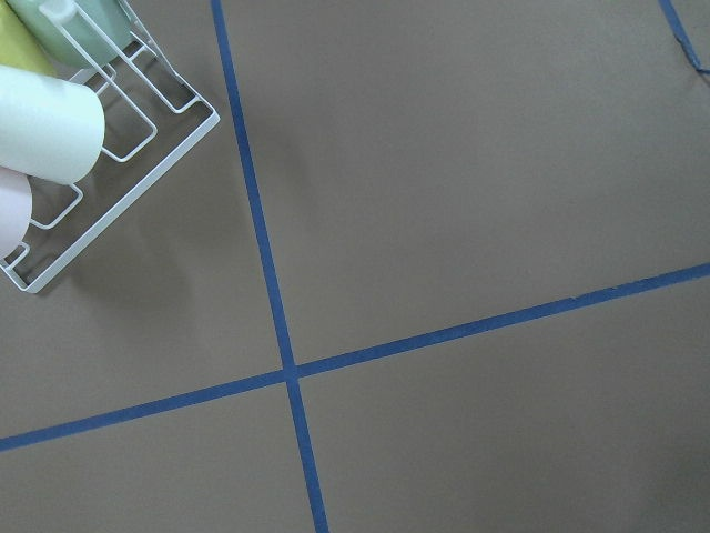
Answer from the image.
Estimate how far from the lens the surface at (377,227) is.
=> 437mm
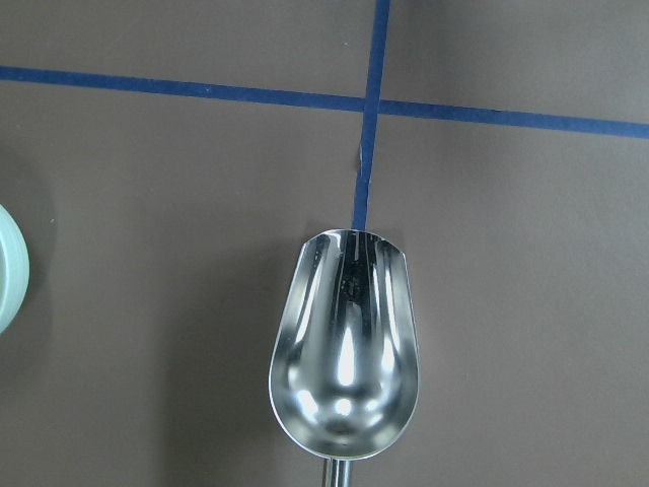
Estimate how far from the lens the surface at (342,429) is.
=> 307mm
